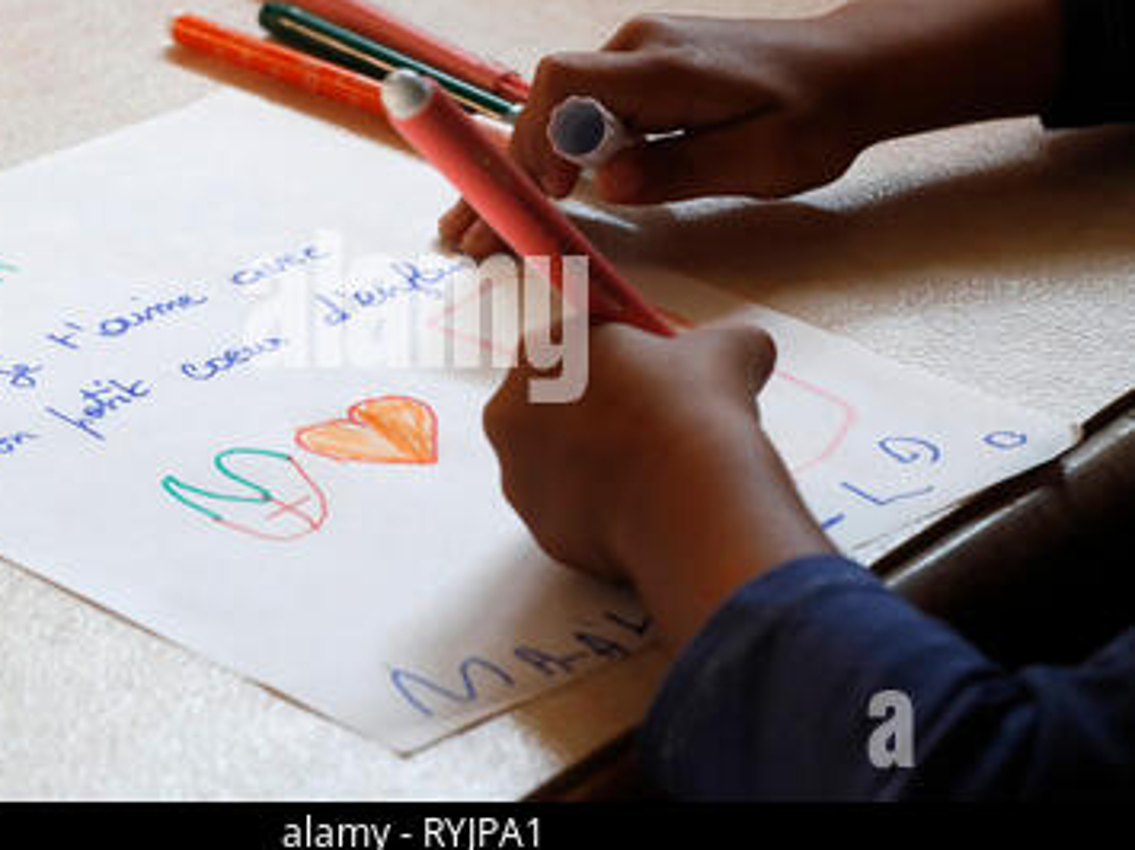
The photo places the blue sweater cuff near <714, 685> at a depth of 0.71 m.
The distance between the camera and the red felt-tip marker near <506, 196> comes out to 0.76 m.
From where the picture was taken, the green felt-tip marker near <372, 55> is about 1.01 m away.
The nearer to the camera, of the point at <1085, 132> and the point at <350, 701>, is the point at <350, 701>.
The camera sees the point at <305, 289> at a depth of 0.89 m.
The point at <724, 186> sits 0.92 m from the camera.
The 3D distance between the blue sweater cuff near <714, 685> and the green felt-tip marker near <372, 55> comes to 0.37 m.
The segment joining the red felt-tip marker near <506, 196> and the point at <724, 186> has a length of 0.18 m.
